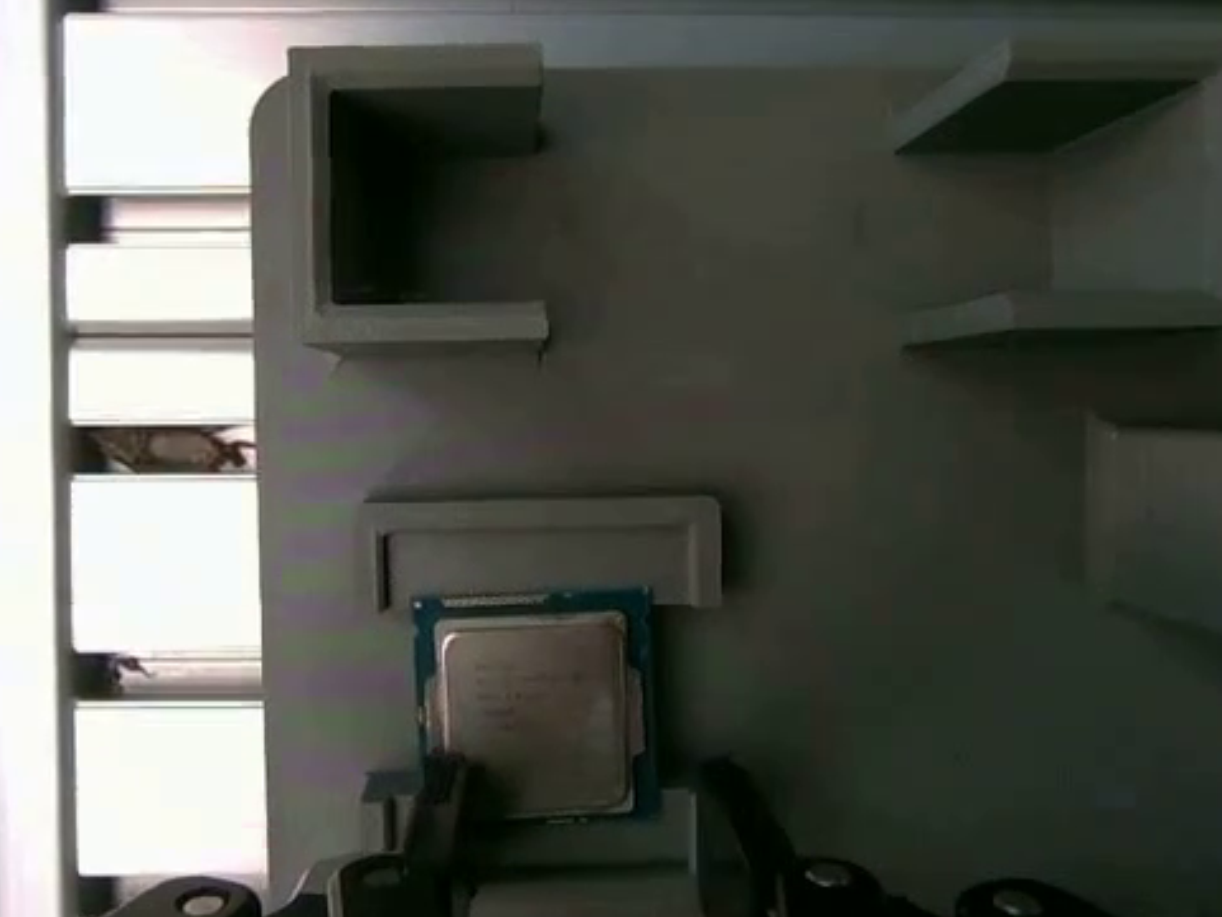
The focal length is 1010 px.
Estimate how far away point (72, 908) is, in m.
0.178
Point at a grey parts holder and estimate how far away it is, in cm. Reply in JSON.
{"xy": [1131, 133], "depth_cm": 14.8}
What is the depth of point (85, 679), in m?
0.179
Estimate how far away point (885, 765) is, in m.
0.172
